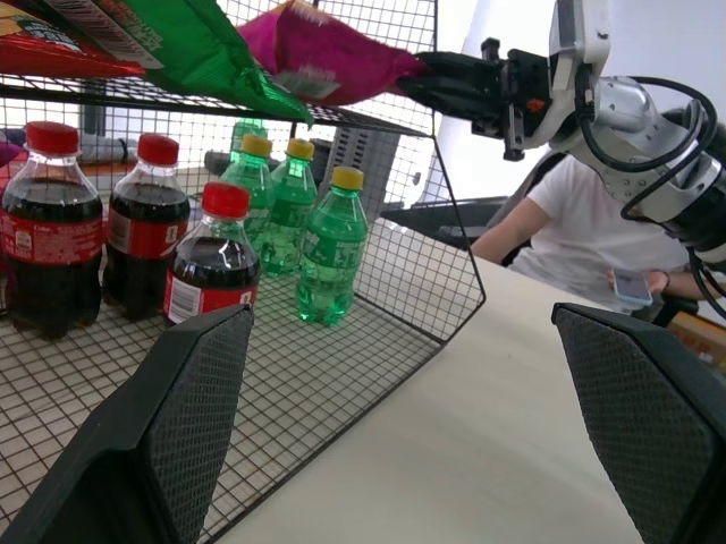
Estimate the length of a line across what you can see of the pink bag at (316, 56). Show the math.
Physical span ≈ 10.7 cm
Endpoints: (248, 24), (388, 91)
Span in pixels = sqrt((388 - 248)^2 + (91 - 24)^2) = 155 px
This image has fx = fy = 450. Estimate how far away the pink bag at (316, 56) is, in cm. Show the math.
Distance = focal length * physical span / span in pixels = 450 * 10.7 / 155 = 31.1 cm
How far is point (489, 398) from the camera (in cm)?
41.2
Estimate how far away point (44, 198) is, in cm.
28.4
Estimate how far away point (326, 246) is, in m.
0.410
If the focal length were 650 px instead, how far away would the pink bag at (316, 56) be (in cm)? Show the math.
Distance = focal length * physical span / span in pixels = 650 * 10.7 / 155 = 44.9 cm
